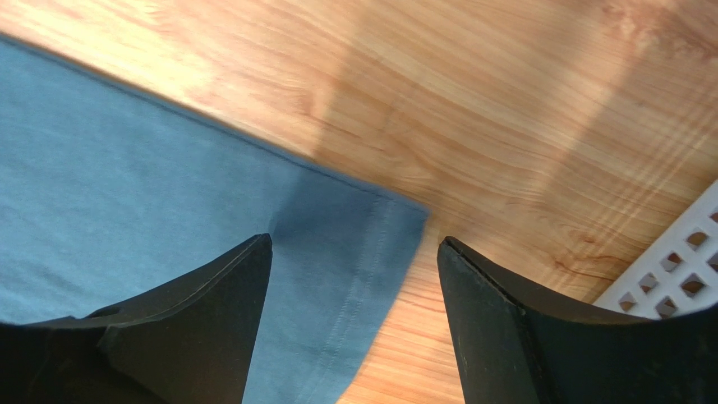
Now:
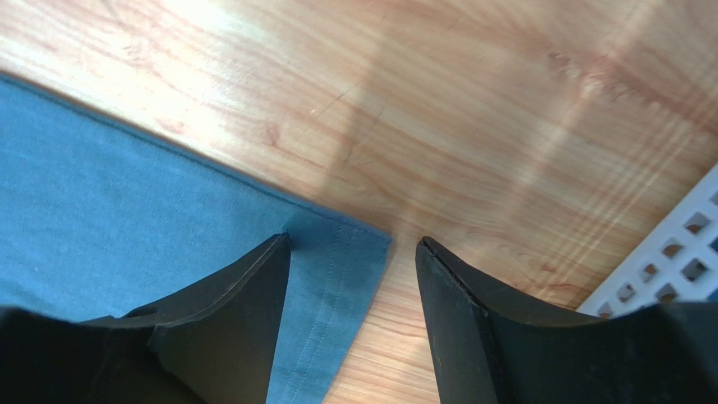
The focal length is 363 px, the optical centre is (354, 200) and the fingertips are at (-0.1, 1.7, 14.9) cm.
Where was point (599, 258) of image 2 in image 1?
[640, 227]
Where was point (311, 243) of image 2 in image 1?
[344, 217]
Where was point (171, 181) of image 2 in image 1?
[201, 155]
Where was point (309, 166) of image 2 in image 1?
[344, 137]
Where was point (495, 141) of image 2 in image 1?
[539, 104]
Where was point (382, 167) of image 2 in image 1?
[420, 135]
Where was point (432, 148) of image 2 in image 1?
[473, 114]
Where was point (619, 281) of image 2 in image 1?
[662, 251]
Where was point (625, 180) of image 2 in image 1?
[673, 142]
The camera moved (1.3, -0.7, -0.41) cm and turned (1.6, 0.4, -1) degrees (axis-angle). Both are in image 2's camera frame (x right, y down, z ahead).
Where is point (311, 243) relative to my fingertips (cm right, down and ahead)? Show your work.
In image 1: (344, 217)
Lens distortion: small
With the camera's turn undone = (344, 217) rotated by (-1.6, -0.4, 1) degrees = (341, 227)
Shift in x = 341 - 311 = 30 px
Pixels from centre = 341 - 354 = -13 px
Depth = (focal length * move right - pixels from centre * move ahead) / shift = (363 * 1.3 - (-13) * (-0.41)) / 30 = (471.9 - 5.33) / 30 = 466.57 / 30 = 15.6 cm
Right of the camera = (x - centre x) * depth / focal length = (311 - 354) * 15.6 / 363 = -1.8 cm
Down from the camera = (y - centre y) * depth / focal length = (243 - 200) * 15.6 / 363 = 1.8 cm
Offset = (right, down, depth) - fingertips = (-1.8, 1.8, 15.6) - (-0.1, 1.7, 14.9) = (-1.7, 0.1, 0.7) cm
Between the fingers? yes
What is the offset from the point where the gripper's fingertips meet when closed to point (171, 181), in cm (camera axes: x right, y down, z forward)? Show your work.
In image 1: (201, 155)
Lens distortion: small
With the camera's turn undone = (201, 155) rotated by (-1.6, -0.4, 1) degrees = (199, 162)
Shift in x = 199 - 171 = 28 px
Pixels from centre = 199 - 354 = -155 px
Depth = (focal length * move right - pixels from centre * move ahead) / shift = (363 * 1.3 - (-155) * (-0.41)) / 28 = (471.9 - 63.55) / 28 = 408.35 / 28 = 14.6 cm
Right of the camera = (x - centre x) * depth / focal length = (171 - 354) * 14.6 / 363 = -7.4 cm
Down from the camera = (y - centre y) * depth / focal length = (181 - 200) * 14.6 / 363 = -0.8 cm
Offset = (right, down, depth) - fingertips = (-7.4, -0.8, 14.6) - (-0.1, 1.7, 14.9) = (-7.3, -2.5, -0.3) cm
Between the fingers? no
